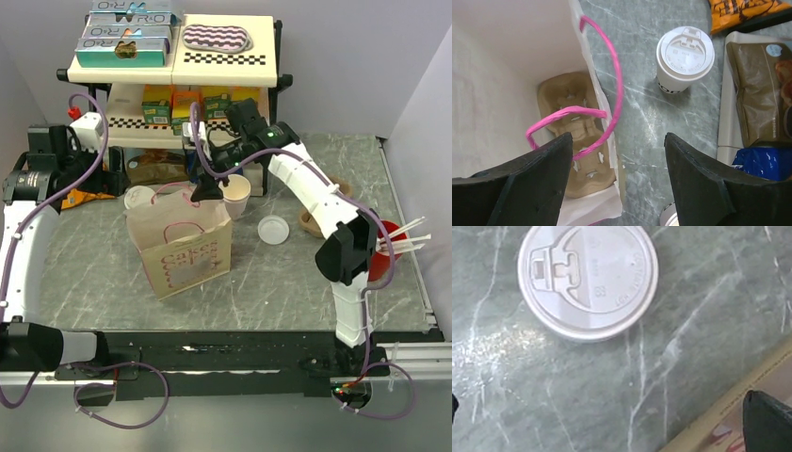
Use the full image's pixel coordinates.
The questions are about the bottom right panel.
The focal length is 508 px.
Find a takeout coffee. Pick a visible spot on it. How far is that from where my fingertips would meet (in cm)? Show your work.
Where the fingertips would meet: at (595, 399), depth ≈ 14.9 cm
Takeout coffee: at (588, 270), depth ≈ 31.7 cm
Ahead = object depth − fingertip depth = 31.7 − 14.9 = 16.8 cm
Right of the fingertips ≈ -1.1 cm
Down from the fingertips ≈ -6.0 cm
Total distance = √(ahead² + right² + down²) = √(16.8² + (-1.1)² + (-6.0)²) = 17.9 cm
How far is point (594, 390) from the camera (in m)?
0.430
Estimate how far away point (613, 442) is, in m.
0.429
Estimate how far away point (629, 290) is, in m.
0.318
